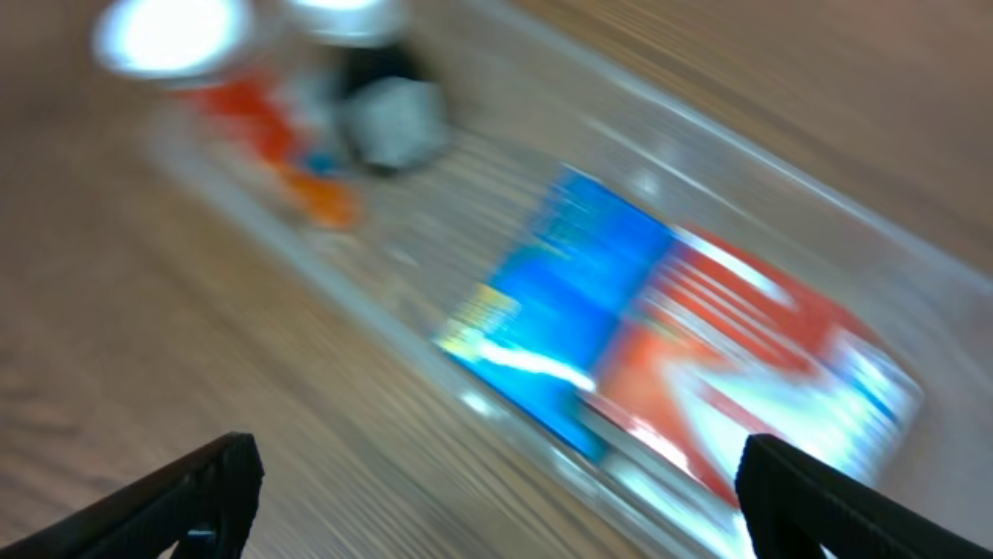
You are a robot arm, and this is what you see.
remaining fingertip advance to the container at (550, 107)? About 248 millimeters.
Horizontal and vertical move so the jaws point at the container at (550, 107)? Right: 33 millimeters, then up: 38 millimeters.
